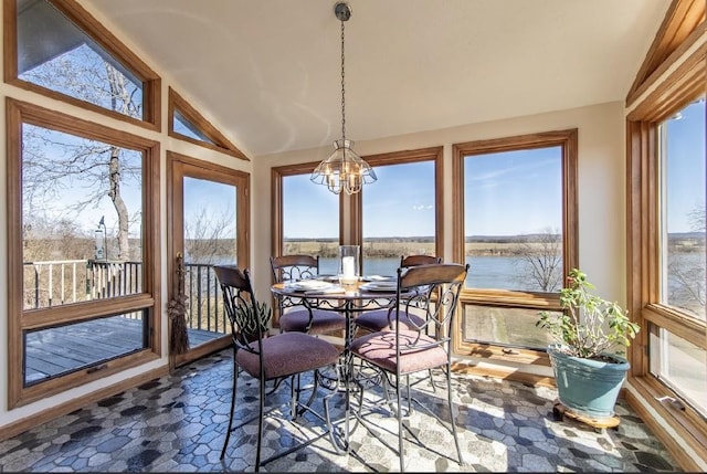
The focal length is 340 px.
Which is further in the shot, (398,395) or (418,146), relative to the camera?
(418,146)

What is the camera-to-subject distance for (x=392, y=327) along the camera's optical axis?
102 inches

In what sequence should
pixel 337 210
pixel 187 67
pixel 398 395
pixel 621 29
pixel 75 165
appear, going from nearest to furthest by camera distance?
pixel 398 395
pixel 621 29
pixel 75 165
pixel 187 67
pixel 337 210

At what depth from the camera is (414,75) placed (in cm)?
275

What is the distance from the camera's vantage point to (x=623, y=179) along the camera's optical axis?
2588 millimetres

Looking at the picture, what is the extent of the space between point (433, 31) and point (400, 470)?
273 centimetres

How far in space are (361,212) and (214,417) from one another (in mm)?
2288

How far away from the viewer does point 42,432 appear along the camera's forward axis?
214 centimetres

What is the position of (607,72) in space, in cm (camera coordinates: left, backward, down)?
(-183, -244, -119)

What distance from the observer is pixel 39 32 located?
2.39 meters

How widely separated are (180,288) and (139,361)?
69 cm

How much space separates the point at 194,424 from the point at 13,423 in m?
1.09

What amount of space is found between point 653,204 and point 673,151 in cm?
38

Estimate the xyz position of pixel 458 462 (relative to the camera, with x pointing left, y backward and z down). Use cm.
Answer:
(-57, -182, 121)

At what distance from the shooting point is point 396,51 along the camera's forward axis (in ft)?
8.38

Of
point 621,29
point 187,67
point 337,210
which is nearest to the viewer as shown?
point 621,29

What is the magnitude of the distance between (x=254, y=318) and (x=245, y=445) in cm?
81

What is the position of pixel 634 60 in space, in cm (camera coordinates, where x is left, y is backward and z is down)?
(-193, -232, -121)

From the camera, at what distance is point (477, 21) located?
225 cm

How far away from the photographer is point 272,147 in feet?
13.0

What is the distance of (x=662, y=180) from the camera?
232cm

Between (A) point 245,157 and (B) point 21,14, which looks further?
(A) point 245,157
